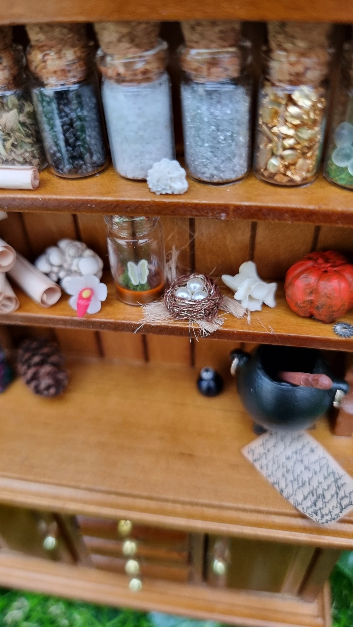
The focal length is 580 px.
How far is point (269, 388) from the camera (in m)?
0.128
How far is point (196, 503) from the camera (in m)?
0.135
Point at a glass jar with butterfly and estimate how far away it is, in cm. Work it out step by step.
Pixel: (136, 257)
Endpoints: (130, 217), (143, 304)
Size in the image = √((143 - 130)² + (304 - 217)²) = 88 px
Physical size ≈ 2.0 cm
Distance = focal length · physical size / size in the image = 580 · 2.0 / 88 = 13.2 cm
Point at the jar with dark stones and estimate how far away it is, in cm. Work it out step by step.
Pixel: (68, 108)
Endpoints: (55, 42), (81, 175)
Size in the image = √((81 - 55)² + (175 - 42)²) = 136 px
Physical size ≈ 2.4 cm
Distance = focal length · physical size / size in the image = 580 · 2.4 / 136 = 10.2 cm
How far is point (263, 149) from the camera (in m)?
0.102
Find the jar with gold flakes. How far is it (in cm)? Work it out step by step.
Pixel: (291, 115)
Endpoints: (282, 184), (299, 47)
Size in the image = √((299 - 282)² + (184 - 47)²) = 138 px
Physical size ≈ 2.3 cm
Distance = focal length · physical size / size in the image = 580 · 2.3 / 138 = 9.7 cm
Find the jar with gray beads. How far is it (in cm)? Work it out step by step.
Pixel: (216, 113)
Endpoints: (215, 50), (217, 183)
Size in the image = √((217 - 215)² + (183 - 50)²) = 133 px
Physical size ≈ 2.3 cm
Distance = focal length · physical size / size in the image = 580 · 2.3 / 133 = 10.0 cm
